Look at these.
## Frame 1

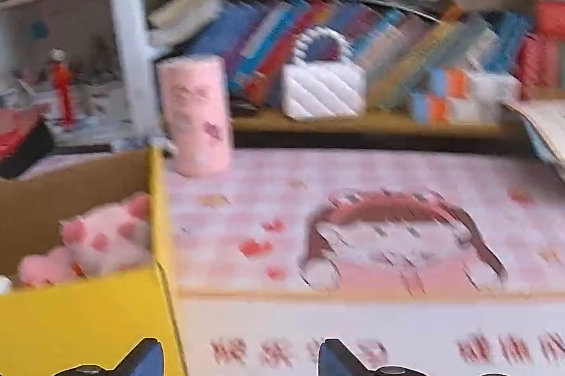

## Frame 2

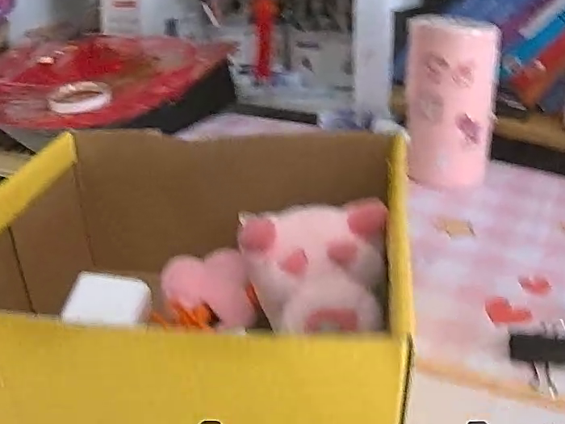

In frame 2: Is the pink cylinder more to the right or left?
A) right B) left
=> A
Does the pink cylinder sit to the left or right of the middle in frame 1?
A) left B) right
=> A
